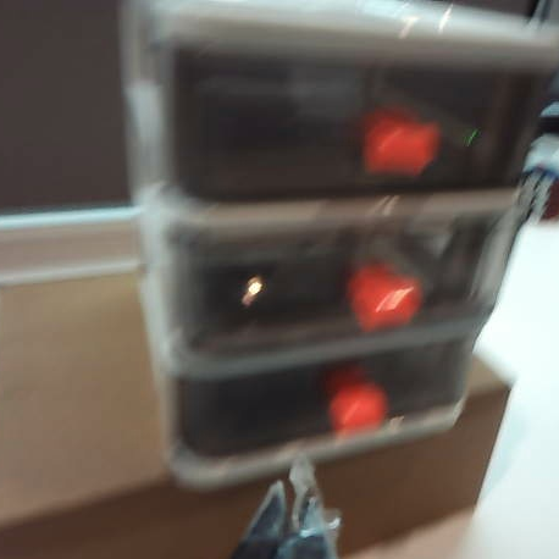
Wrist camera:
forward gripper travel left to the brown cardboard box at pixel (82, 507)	7.8 cm.
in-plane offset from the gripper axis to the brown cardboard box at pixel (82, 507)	Left by 9.0 cm, down by 9.1 cm.
